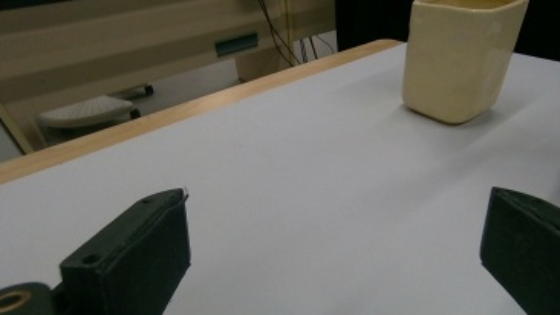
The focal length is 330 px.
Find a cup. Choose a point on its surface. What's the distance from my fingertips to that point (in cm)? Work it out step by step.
Where the fingertips would meet: at (327, 205), depth: about 11.4 cm
Cup: at (461, 58), depth: about 29.6 cm
Ahead = object depth - fingertip depth = 29.6 - 11.4 = 18.2 cm
Right of the fingertips: about 13.6 cm
Down from the fingertips: about -12.0 cm
Distance = sqrt(ahead^2 + right^2 + down^2) = sqrt(18.2^2 + 13.6^2 + (-12.0)^2) = 25.7 cm
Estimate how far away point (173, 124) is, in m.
0.377
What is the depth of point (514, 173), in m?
0.274
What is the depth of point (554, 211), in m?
0.079
